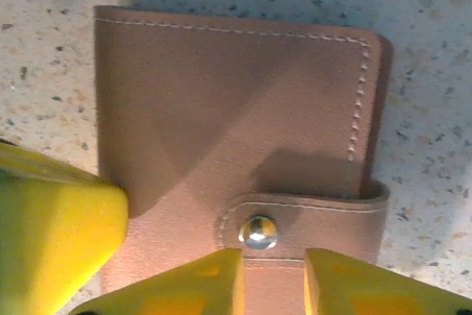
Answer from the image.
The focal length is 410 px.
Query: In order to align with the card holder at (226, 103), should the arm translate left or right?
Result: left
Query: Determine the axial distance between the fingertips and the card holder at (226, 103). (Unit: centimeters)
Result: 2.3
